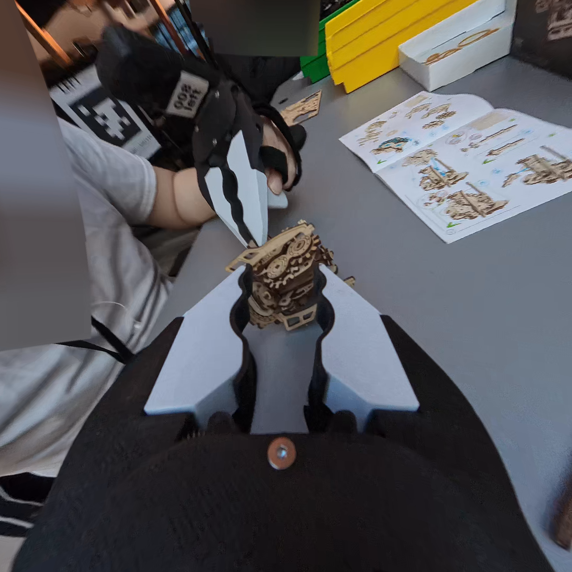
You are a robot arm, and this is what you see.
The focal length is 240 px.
What's the camera's distance to the white tray at column 411, row 69?
a: 866mm b: 194mm c: 92mm d: 410mm
=> d
How far into the scene is the wooden parts sheet at column 304, row 106, counting from the camera?
a: 1890mm b: 595mm c: 3369mm d: 1060mm
=> b
How far into the scene is the open instruction booklet at column 464, row 164, counting from the camera?
a: 422mm b: 738mm c: 138mm d: 241mm
=> d
Which one is more distant from the lens: the spot at pixel column 549, row 190 or the spot at pixel column 69, row 107?
a: the spot at pixel column 69, row 107 b: the spot at pixel column 549, row 190
=> a
Along the viewing direction, how far away is the spot at pixel column 548, row 217?
a: 173mm b: 117mm
=> a
Depth check: is the spot at pixel column 431, row 158 in front of the spot at pixel column 382, row 50 from the camera's point of view?
a: Yes b: No
=> a
Say how far the wooden parts sheet at column 304, row 106 is from the white tray at column 411, row 69.
a: 261mm b: 82mm c: 146mm d: 46mm
=> a
